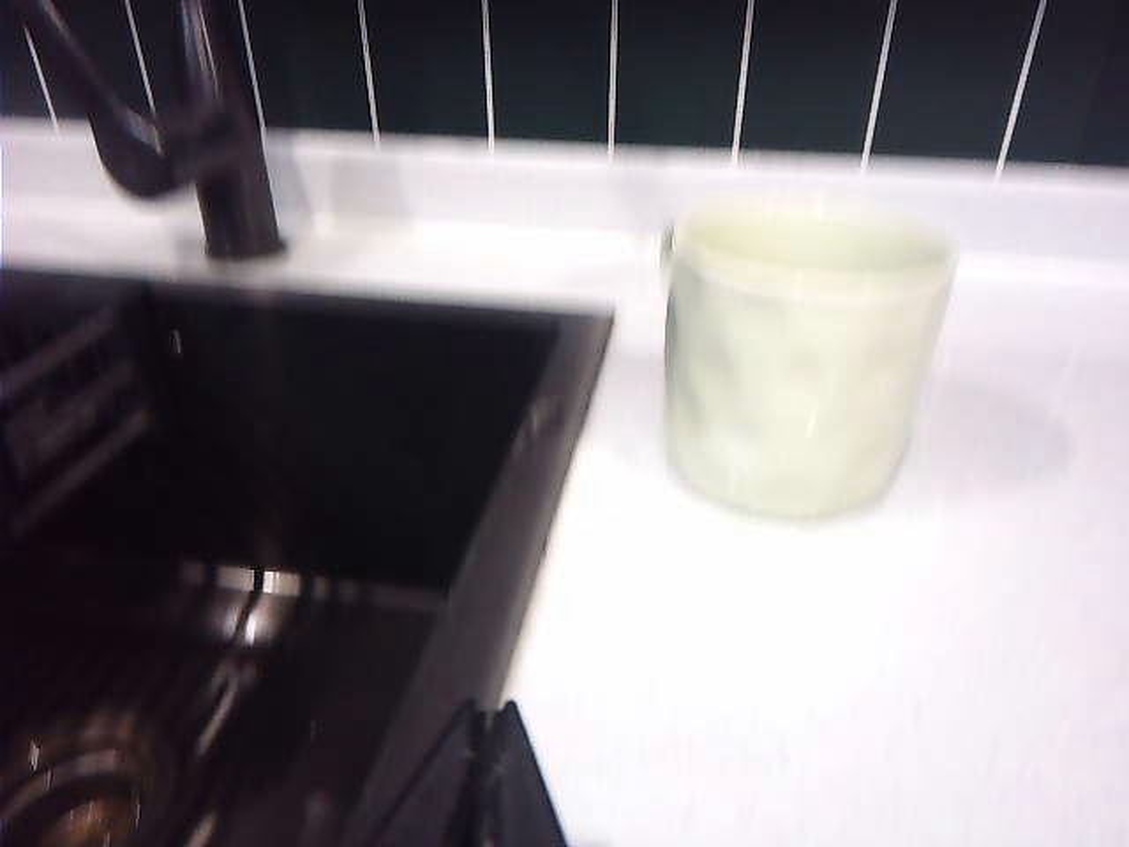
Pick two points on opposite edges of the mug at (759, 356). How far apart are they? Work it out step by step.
Physical span ~ 8.6 cm
Opposite edges: (665, 356), (934, 356)
Span in the image = 934 - 665 = 269 px
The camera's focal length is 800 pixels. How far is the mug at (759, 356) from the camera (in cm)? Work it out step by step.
Depth = focal length * physical span / span in the image = 800 * 8.6 / 269 = 25.6 cm
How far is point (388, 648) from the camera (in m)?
0.448
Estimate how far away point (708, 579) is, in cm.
25.7
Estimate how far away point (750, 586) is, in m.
0.254
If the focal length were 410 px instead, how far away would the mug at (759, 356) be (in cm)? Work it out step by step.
Depth = focal length * physical span / span in the image = 410 * 8.6 / 269 = 13.1 cm
